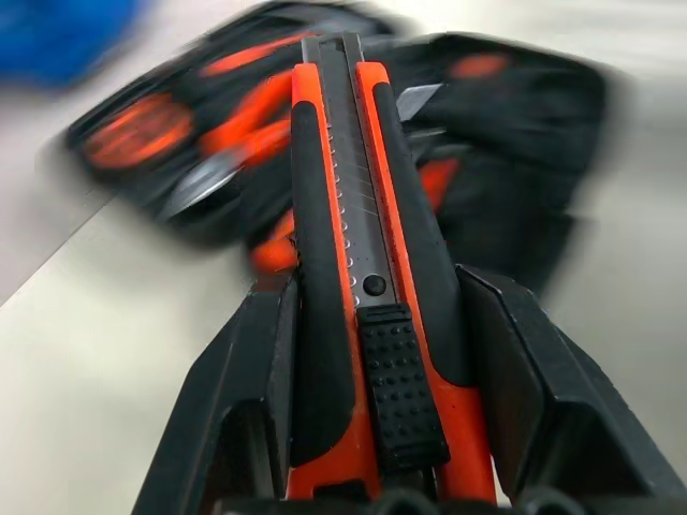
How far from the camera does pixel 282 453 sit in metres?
0.06

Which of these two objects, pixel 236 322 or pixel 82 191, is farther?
pixel 82 191

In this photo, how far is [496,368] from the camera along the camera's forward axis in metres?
0.07

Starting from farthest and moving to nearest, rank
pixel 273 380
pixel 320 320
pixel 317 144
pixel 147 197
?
pixel 147 197 → pixel 317 144 → pixel 320 320 → pixel 273 380

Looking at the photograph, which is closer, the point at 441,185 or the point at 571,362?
the point at 571,362

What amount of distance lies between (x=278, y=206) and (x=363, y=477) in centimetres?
15.3

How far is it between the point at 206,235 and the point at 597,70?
26.2 centimetres

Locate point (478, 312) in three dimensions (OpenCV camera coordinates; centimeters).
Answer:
(2.5, 1.0, 7.9)

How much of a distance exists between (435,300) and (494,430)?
26mm

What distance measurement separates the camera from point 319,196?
0.10 m

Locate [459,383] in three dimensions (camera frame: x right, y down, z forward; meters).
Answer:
(0.021, 0.022, 0.076)

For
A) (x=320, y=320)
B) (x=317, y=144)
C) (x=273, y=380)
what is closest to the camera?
(x=273, y=380)

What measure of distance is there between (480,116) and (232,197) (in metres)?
0.15

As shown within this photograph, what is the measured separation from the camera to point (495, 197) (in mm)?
214

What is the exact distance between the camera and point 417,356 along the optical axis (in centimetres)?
7.6

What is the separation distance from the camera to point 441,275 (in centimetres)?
8.9

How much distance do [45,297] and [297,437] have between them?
0.606 ft

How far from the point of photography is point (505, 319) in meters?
0.07

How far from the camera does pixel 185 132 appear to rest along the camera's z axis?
23.6cm

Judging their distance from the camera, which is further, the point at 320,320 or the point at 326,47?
the point at 326,47

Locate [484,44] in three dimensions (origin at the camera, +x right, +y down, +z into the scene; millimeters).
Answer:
(97, -148, 291)

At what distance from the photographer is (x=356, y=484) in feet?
0.22

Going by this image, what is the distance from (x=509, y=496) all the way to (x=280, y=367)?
40mm
